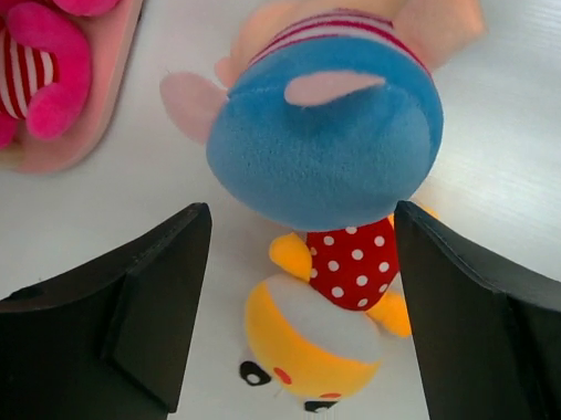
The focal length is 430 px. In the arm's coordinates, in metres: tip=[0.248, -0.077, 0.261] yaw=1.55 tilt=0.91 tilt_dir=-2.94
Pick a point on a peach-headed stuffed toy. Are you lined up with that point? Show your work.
Peach-headed stuffed toy: pixel (322, 133)
Where the gripper would land, going straight down: (301, 214)
Error right in the image ≈ 0.010 m
Error up in the image ≈ 0.027 m
Image right, in the arm's axes = (cos(yaw), sin(yaw)) = (cos(1.55), sin(1.55)) = (0.021, 1.000)
Image up, in the arm's axes = (-sin(yaw), cos(yaw)) = (-1.000, 0.021)
Move = error right * image right + error up * image up = 0.010 * (0.021, 1.000) + 0.027 * (-1.000, 0.021) = (-0.027, 0.011) m
Goal = tip + move = (0.248, -0.077) + (-0.027, 0.011) = (0.221, -0.066) m
Distance to move = sqrt((-0.027)^2 + 0.011^2) = 0.029 m
Lined up (within 0.02 m)? 0.029 >= 0.02, so no
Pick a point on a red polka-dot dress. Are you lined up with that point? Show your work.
Red polka-dot dress: pixel (354, 260)
Where the gripper would land, going straight down: (301, 214)
Error right in the image ≈ -0.010 m (as if seen from straight overhead; perspective puts the point's pixel right of the landing spot)
Error up in the image ≈ -0.056 m
Image right, in the arm's axes = (cos(yaw), sin(yaw)) = (cos(1.55), sin(1.55)) = (0.021, 1.000)
Image up, in the arm's axes = (-sin(yaw), cos(yaw)) = (-1.000, 0.021)
Move = error right * image right + error up * image up = -0.010 * (0.021, 1.000) + (-0.056) * (-1.000, 0.021) = (0.056, -0.011) m
Goal = tip + move = (0.248, -0.077) + (0.056, -0.011) = (0.304, -0.088) m
Distance to move = sqrt(0.056^2 + (-0.011)^2) = 0.057 m
Lined up (within 0.02 m)? 0.057 >= 0.02, so no
